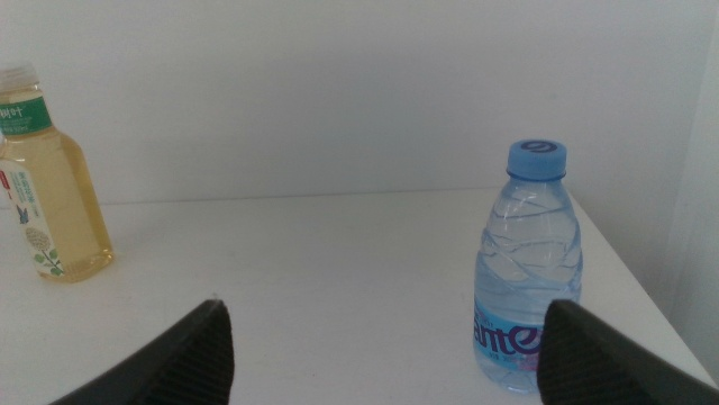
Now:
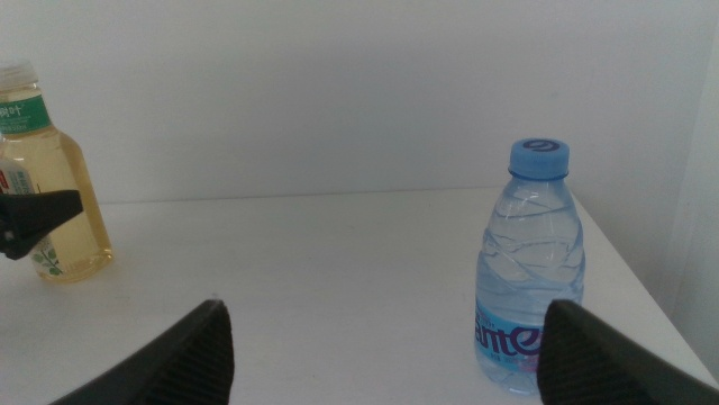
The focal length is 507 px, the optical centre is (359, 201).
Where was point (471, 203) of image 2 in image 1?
[470, 203]
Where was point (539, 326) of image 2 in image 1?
[538, 326]
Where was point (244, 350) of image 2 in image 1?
[244, 350]
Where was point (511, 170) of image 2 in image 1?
[509, 171]
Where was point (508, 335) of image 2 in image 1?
[506, 334]
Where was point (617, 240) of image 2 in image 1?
[615, 240]
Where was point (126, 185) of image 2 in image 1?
[126, 185]
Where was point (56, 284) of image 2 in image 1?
[58, 283]
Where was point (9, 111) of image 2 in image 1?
[10, 113]
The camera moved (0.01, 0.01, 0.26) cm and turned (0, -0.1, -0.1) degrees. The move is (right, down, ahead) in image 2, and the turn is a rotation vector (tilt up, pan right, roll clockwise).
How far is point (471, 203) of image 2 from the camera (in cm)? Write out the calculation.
Match in image 1: (470, 203)
Lens distortion: small
With the camera's turn undone = (470, 203) rotated by (0, 0.1, 0.1) degrees = (471, 203)
Parallax in x = 471 - 471 = 0 px, too small to triangulate
Depth ≈ 60.5 cm
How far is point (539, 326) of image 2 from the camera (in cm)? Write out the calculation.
Match in image 1: (538, 326)
Lens distortion: small
With the camera's turn undone = (538, 326) rotated by (0, 0.1, 0.1) degrees = (539, 326)
Parallax in x = 539 - 539 = 0 px, too small to triangulate
Depth ≈ 30.1 cm
